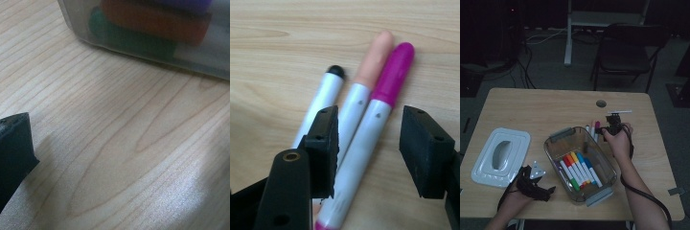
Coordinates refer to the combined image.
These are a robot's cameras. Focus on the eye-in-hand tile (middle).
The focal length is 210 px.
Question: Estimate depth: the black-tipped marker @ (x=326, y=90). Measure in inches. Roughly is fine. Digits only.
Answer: 6

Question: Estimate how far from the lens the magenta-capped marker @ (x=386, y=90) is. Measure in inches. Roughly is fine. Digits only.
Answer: 5

